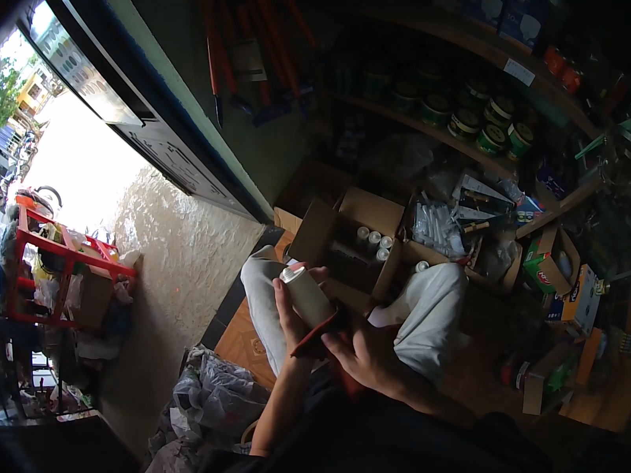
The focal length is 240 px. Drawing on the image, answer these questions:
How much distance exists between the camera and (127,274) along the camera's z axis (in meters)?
1.170

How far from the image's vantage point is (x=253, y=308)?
1.945ft

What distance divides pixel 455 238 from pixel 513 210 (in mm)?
321

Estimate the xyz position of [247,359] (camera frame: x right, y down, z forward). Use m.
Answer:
(-0.328, 0.588, 1.022)

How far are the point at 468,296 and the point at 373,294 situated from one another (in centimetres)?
50.4

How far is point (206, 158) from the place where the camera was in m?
0.711

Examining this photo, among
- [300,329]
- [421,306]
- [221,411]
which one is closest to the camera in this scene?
[300,329]

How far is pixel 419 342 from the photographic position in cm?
53.4

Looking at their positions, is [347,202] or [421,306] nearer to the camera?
[421,306]

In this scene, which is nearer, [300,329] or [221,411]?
[300,329]

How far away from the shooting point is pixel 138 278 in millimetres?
1239

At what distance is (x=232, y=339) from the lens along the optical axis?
1.071m

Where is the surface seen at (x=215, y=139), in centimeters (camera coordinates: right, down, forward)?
(-26.8, -26.2, 57.3)

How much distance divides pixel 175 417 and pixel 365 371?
1.031 metres

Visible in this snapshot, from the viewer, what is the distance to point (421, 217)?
894 mm

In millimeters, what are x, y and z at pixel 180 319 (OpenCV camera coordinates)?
(-759, 463, 1148)

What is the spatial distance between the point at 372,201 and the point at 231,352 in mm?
957

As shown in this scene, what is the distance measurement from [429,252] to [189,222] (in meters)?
1.298

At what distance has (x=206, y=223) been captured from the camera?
1316 millimetres

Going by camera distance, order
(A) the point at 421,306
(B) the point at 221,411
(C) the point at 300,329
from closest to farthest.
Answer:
(C) the point at 300,329, (A) the point at 421,306, (B) the point at 221,411

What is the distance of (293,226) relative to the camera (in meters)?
1.013

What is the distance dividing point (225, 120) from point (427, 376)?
0.784m

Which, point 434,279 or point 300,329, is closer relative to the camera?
point 300,329
